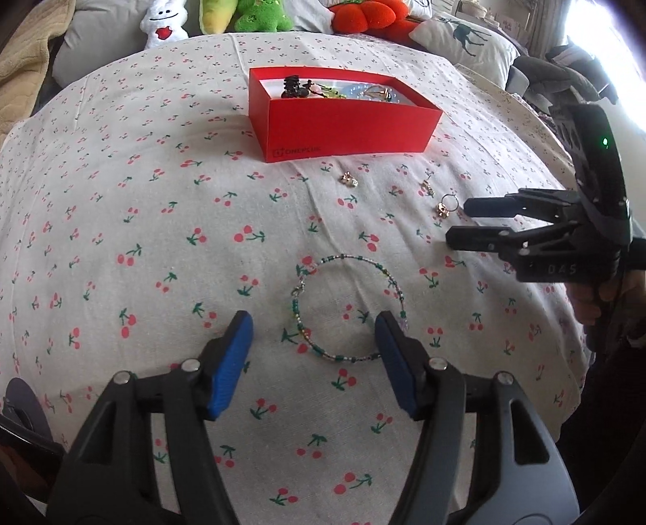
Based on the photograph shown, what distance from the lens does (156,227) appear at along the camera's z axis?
138mm

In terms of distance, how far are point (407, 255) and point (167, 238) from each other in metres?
0.16

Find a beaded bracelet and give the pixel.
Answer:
(347, 306)

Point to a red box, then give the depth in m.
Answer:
(347, 125), 0.184 m

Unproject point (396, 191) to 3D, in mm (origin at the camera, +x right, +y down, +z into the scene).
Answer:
(70, -52, 194)

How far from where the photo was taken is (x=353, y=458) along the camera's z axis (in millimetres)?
85

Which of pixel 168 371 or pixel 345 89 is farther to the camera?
pixel 345 89

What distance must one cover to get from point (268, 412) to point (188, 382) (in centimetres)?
4.6

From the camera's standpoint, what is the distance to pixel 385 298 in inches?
5.32

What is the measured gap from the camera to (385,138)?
0.21 m

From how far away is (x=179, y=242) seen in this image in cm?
13.7

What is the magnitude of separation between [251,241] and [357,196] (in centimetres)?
8.9

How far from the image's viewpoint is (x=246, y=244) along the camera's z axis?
0.14m

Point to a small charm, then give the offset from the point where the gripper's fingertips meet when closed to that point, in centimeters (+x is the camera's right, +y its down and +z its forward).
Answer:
(349, 178), offset (2.9, -9.5, 5.8)

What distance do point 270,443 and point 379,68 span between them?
0.57 meters

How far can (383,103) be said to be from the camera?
0.572 ft

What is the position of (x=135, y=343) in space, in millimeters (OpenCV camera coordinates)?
(-94, 48, 102)

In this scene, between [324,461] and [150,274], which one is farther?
[150,274]

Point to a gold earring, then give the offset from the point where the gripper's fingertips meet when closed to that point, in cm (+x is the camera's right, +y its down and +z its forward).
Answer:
(444, 206), offset (11.7, -7.8, 6.4)

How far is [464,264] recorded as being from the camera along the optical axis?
6.17 inches

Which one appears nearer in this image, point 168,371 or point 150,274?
point 168,371
